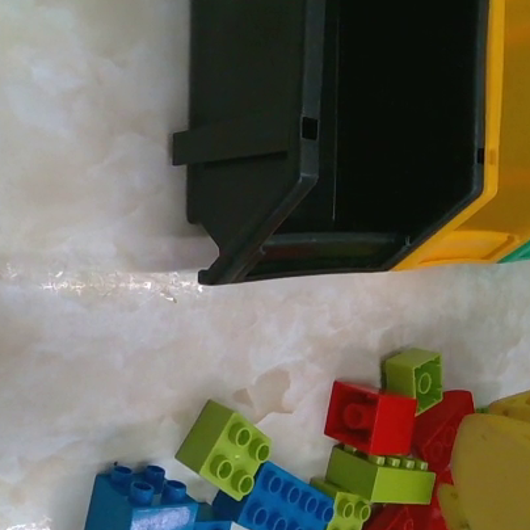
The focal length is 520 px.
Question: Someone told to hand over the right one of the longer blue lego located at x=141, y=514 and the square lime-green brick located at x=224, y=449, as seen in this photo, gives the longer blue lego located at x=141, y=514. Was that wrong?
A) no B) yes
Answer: B)

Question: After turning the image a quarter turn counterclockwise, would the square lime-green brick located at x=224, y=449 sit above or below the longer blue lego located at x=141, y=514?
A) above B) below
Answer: A)

